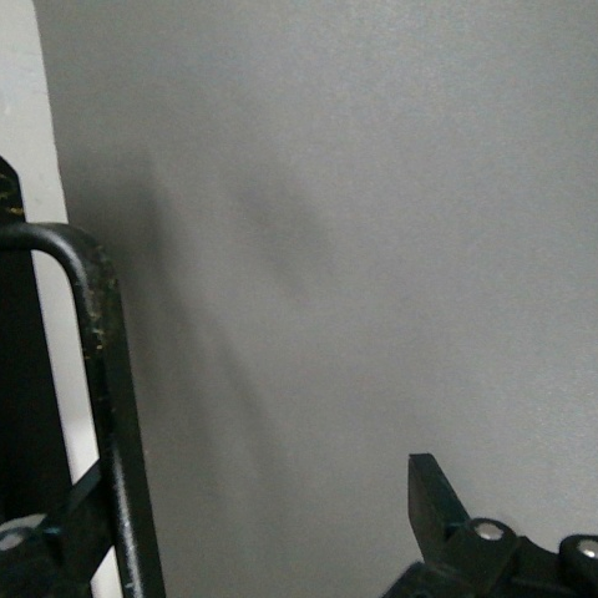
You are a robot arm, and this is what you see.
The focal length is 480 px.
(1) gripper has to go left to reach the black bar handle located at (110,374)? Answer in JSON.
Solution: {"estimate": true}
